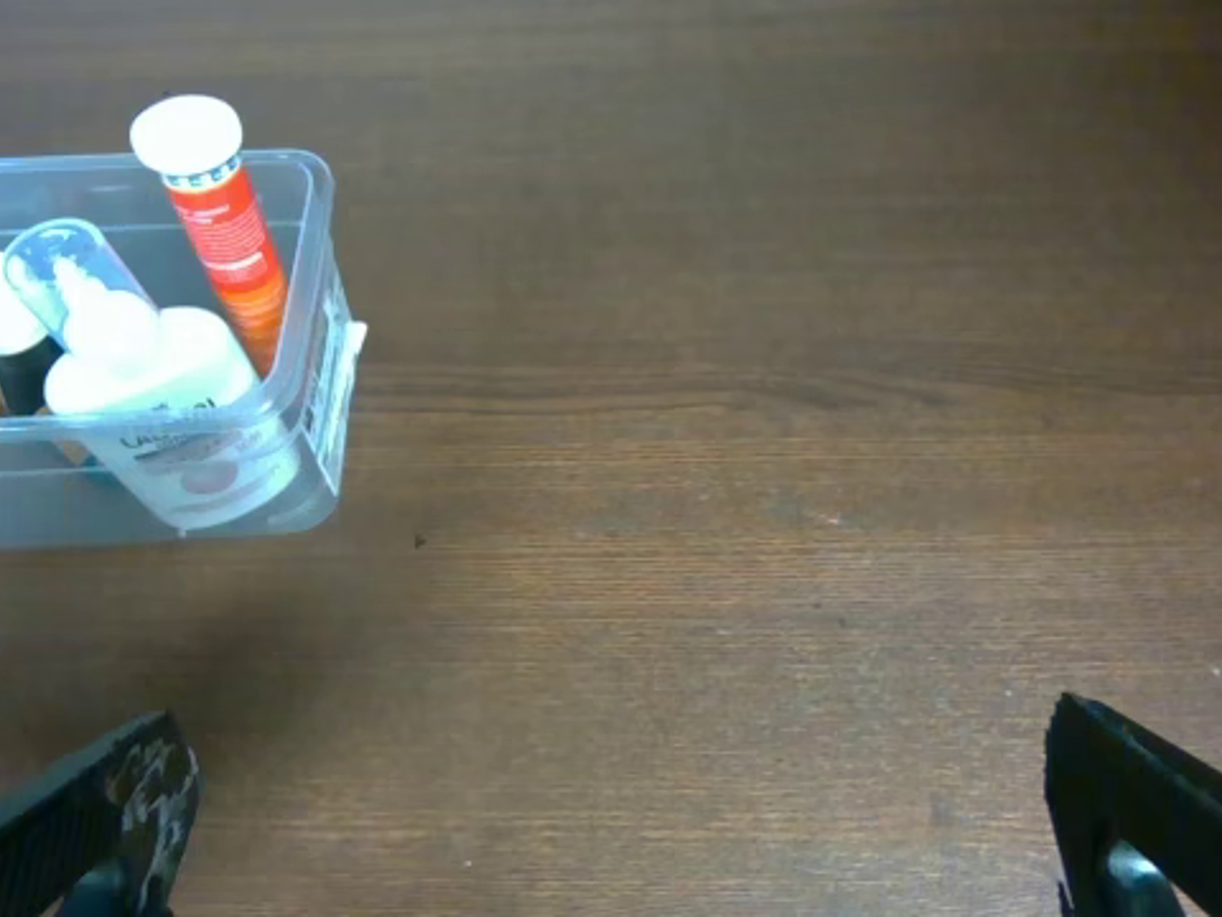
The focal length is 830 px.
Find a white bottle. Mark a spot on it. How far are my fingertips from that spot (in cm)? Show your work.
Where the fingertips would meet: pixel (584, 759), depth ≈ 9.5 cm
White bottle: pixel (154, 360), depth ≈ 26.6 cm
Ahead = object depth - fingertip depth = 26.6 - 9.5 = 17.1 cm
Right of the fingertips ≈ -14.0 cm
Down from the fingertips ≈ -6.6 cm
Distance = sqrt(ahead^2 + right^2 + down^2) = sqrt(17.1^2 + (-14.0)^2 + (-6.6)^2) = 23.1 cm
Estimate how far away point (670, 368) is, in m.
0.395
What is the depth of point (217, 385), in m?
0.290
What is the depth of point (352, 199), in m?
0.460
